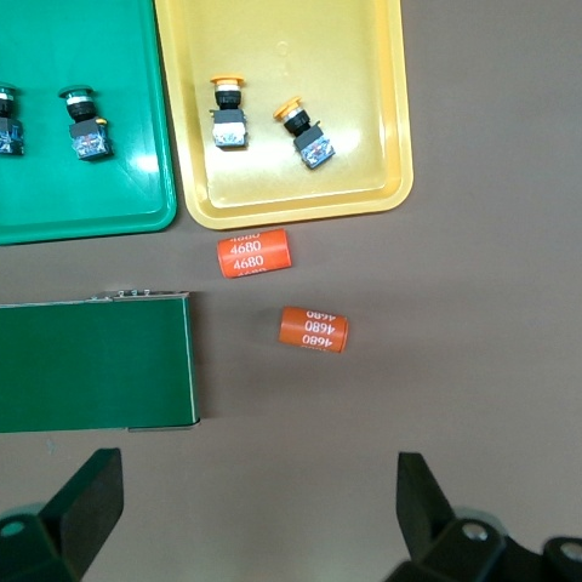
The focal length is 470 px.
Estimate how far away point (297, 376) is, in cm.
60.5
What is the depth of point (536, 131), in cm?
55.7
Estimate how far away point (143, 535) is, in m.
0.639
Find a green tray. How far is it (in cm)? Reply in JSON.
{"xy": [51, 200], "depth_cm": 56.8}
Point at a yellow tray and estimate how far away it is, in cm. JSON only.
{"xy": [292, 195], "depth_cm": 57.1}
